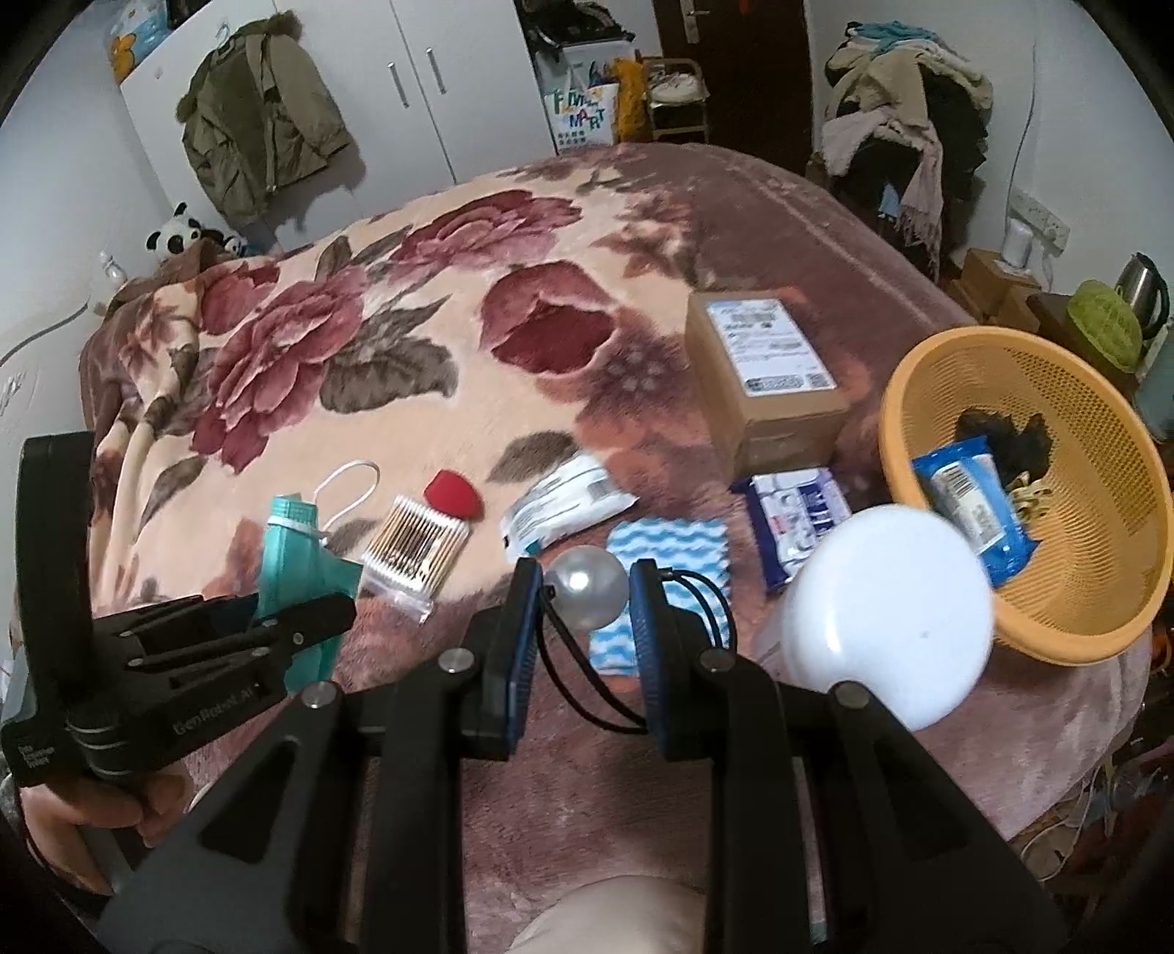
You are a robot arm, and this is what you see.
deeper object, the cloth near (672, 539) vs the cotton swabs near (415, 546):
The cotton swabs.
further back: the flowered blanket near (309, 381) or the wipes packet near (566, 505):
The flowered blanket.
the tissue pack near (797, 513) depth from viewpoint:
0.30 meters.
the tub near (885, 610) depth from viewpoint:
0.14 meters.
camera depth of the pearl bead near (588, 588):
0.12 meters.
